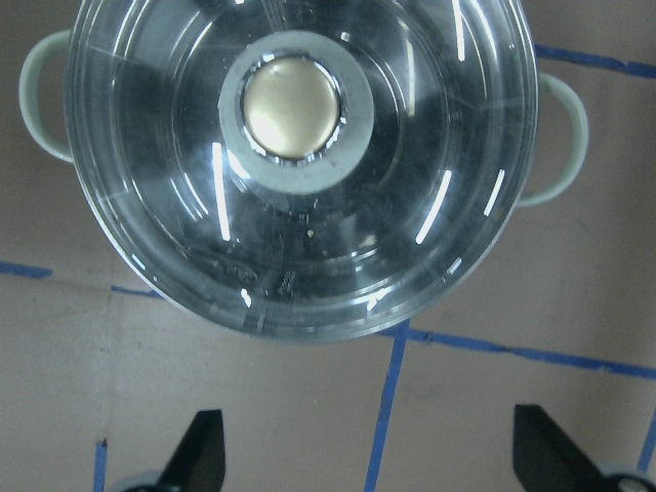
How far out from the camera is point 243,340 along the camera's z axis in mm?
408

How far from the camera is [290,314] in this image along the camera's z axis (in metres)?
0.274

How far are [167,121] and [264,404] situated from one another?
0.254 meters

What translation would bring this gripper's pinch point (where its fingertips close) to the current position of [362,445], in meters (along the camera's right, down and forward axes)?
(0.014, 0.121, 0.264)

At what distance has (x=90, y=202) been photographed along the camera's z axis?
248 millimetres

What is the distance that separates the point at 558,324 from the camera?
0.402m

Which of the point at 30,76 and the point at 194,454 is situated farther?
the point at 30,76

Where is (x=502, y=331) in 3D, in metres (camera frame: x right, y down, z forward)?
(0.144, 0.076, 0.404)

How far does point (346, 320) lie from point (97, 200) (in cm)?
15.0

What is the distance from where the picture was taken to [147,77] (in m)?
0.279

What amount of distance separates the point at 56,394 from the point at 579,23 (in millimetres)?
532

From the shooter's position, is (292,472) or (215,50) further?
(292,472)

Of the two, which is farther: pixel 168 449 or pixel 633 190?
pixel 168 449

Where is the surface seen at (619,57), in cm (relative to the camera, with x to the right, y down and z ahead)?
(22.1, -14.3, 36.4)

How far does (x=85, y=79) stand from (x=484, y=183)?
0.735ft

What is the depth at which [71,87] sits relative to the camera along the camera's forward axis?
24.6 centimetres

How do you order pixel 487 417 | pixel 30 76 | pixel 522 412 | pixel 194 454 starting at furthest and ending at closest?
pixel 487 417 → pixel 30 76 → pixel 522 412 → pixel 194 454

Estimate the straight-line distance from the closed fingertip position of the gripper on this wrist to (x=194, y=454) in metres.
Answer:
0.064

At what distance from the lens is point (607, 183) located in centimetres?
38.2

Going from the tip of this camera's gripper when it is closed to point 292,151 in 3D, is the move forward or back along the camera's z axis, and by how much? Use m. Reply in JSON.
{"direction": "forward", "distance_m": 0.033}

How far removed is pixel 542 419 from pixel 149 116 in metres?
0.260

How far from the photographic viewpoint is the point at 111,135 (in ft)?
0.858

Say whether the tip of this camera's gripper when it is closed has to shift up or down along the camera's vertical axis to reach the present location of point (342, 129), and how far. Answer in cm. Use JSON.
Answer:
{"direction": "up", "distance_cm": 10.7}

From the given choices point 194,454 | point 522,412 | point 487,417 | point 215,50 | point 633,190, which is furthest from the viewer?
point 487,417

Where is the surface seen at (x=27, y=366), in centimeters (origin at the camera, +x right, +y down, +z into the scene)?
(-27.0, 10.9, 41.5)

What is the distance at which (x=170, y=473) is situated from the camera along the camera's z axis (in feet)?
0.361

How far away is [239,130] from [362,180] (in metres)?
0.158
